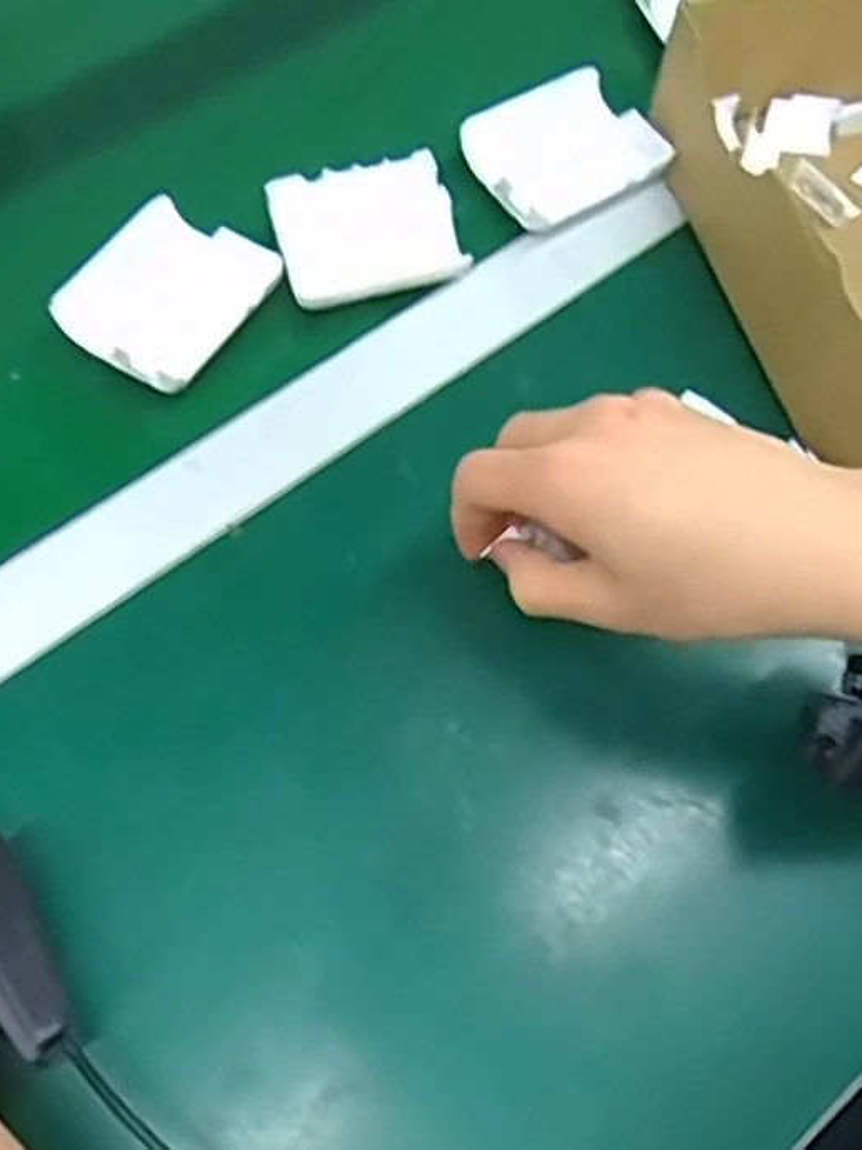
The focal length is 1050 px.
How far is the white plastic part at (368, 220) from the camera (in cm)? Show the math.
Edge pixels: (277, 246), (453, 207)
Real size ≈ 8.3 cm
Size in pixels = √((453 - 277)² + (246 - 207)²) = 180 px
Distance = focal length · real size / size in pixels = 1050 · 8.3 / 180 = 48.4 cm
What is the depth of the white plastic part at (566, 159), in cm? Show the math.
Edge pixels: (484, 186), (636, 110)
Real size ≈ 8.1 cm
Size in pixels = √((636 - 484)² + (186 - 110)²) = 170 px
Distance = focal length · real size / size in pixels = 1050 · 8.1 / 170 = 50.0 cm
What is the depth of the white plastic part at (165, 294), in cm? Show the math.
Edge pixels: (225, 228), (104, 362)
Real size ≈ 8.0 cm
Size in pixels = √((225 - 104)² + (362 - 228)²) = 181 px
Distance = focal length · real size / size in pixels = 1050 · 8.0 / 181 = 46.4 cm
